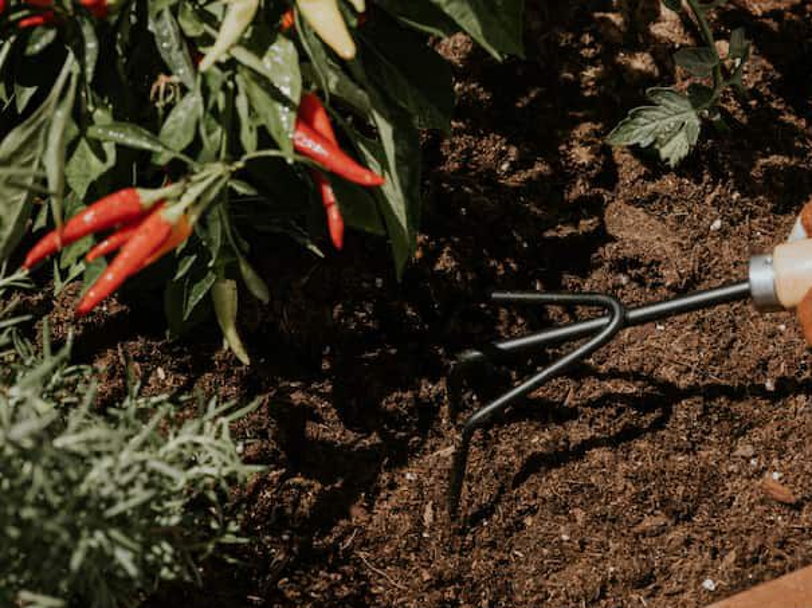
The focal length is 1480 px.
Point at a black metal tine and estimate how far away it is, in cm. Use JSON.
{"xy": [538, 376], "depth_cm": 67.7}
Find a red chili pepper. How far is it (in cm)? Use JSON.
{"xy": [94, 222], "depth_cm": 54.8}
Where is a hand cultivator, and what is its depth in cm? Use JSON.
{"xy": [612, 318], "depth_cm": 68.8}
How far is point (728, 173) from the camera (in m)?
0.811
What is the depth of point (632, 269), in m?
0.795
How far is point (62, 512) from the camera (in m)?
0.533
